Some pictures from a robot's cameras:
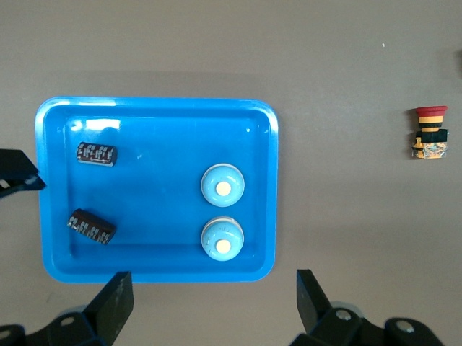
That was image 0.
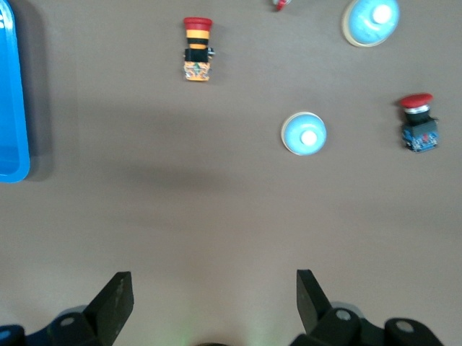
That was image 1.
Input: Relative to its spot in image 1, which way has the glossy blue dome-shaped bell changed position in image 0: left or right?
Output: left
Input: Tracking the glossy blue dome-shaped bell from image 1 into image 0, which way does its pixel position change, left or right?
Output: left
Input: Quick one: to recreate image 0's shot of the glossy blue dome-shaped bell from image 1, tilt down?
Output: no
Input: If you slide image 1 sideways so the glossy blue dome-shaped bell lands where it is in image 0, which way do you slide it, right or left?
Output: left
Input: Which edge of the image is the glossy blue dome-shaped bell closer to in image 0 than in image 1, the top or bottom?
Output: bottom
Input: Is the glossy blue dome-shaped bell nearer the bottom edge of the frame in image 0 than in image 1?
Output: yes
